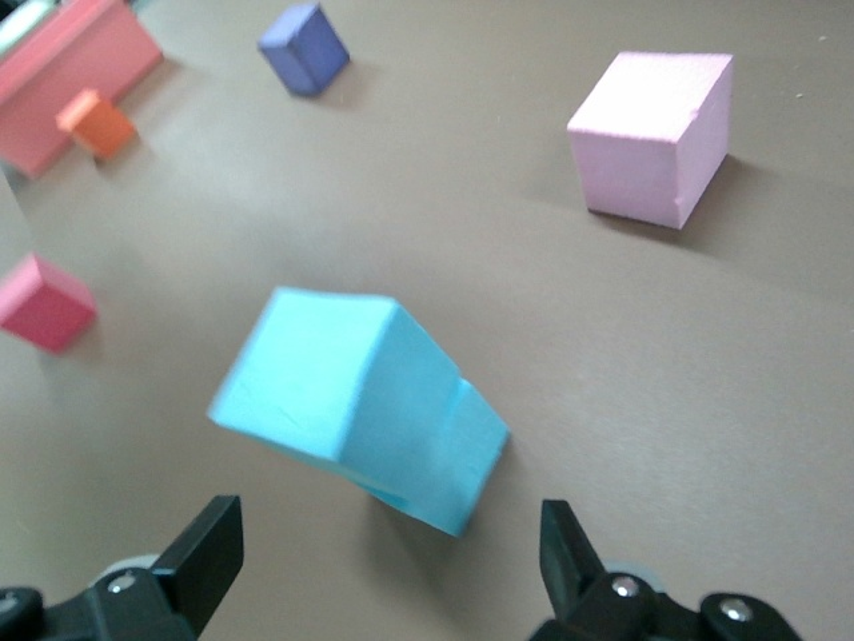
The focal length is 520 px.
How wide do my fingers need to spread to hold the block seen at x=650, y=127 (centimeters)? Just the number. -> 9.1
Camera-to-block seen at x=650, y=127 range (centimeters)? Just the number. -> 25.4
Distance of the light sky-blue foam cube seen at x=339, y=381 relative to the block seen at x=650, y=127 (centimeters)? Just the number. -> 20.0
